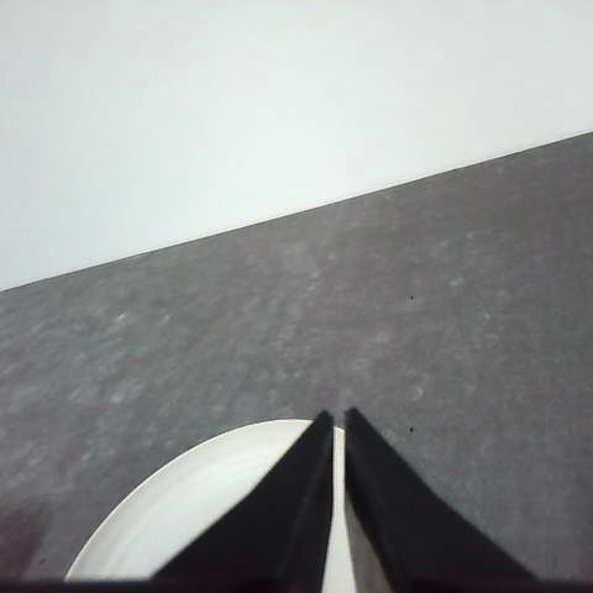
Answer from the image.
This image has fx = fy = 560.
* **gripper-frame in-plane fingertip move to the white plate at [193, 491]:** Left by 9 cm / down by 18 cm
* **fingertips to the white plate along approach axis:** 19 cm
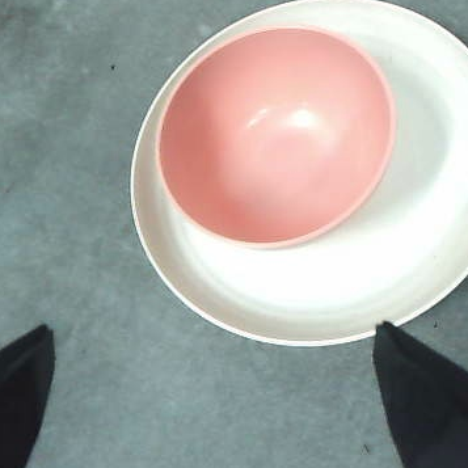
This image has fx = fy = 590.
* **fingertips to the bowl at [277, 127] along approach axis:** 24 cm
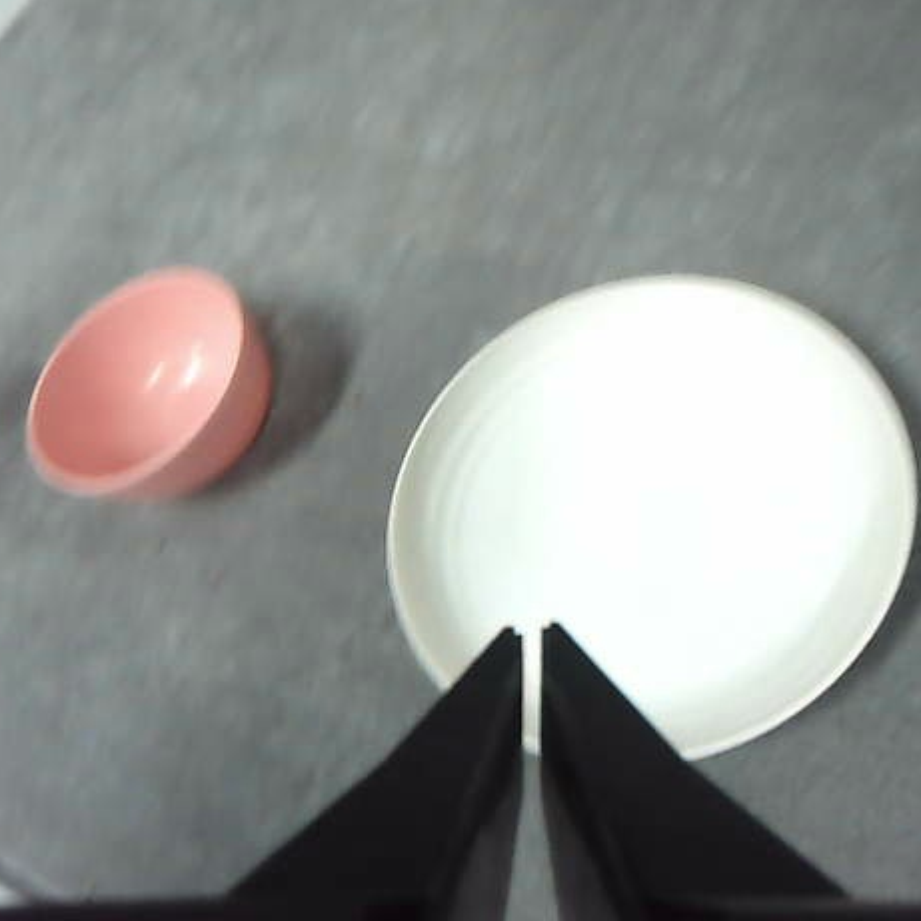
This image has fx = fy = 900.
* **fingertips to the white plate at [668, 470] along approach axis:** 23 cm
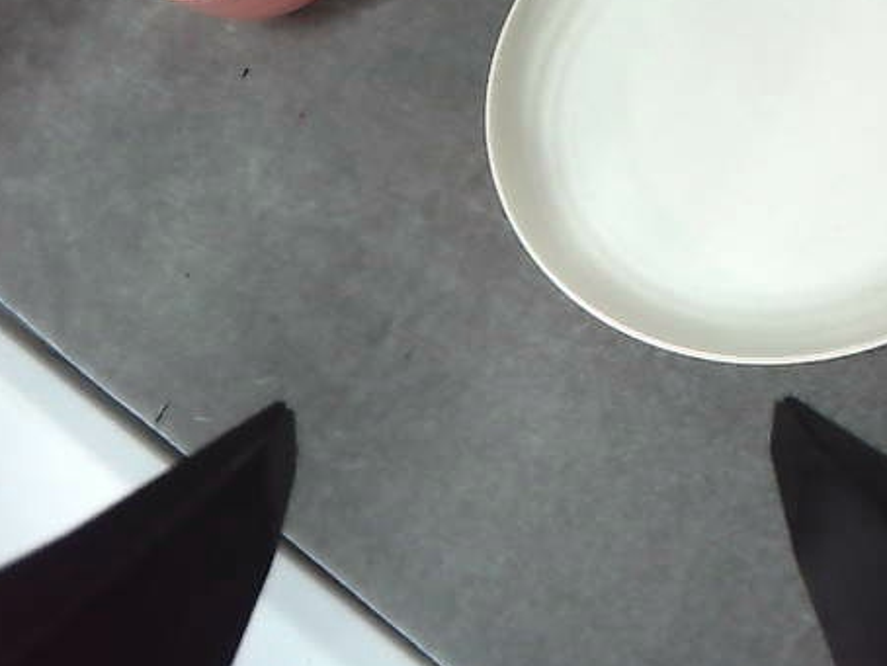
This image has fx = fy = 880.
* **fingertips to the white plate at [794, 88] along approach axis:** 21 cm
